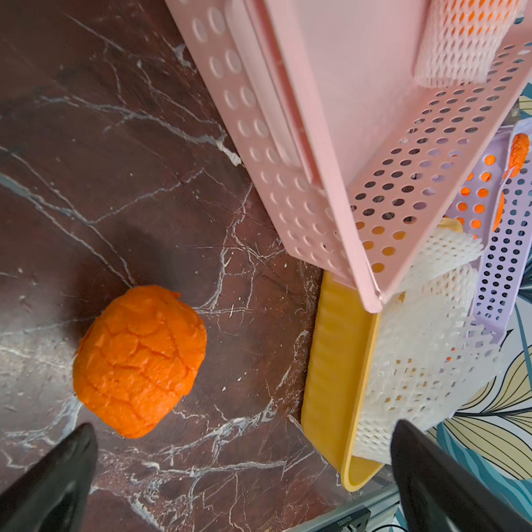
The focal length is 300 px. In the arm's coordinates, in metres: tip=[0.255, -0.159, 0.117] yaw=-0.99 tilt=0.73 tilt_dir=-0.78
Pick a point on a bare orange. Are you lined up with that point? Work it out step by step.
Bare orange: at (141, 359)
Spot straight below the gripper: (173, 363)
Error right in the image ≈ -0.012 m
Error up in the image ≈ 0.004 m
Image right, in the arm's axes = (cos(yaw), sin(yaw)) = (cos(-0.99), sin(-0.99)) = (0.549, -0.836)
Image up, in the arm's axes = (-sin(yaw), cos(yaw)) = (0.836, 0.549)
Move = error right · image right + error up · image up = -0.012 · (0.549, -0.836) + 0.004 · (0.836, 0.549) = (-0.003, 0.012) m
New position = tip + move = (0.255, -0.159) + (-0.003, 0.012) = (0.252, -0.147) m
Distance to move = √((-0.003)² + 0.012²) = 0.012 m
Lined up (within 0.02 m)? 0.012 < 0.02, so yes
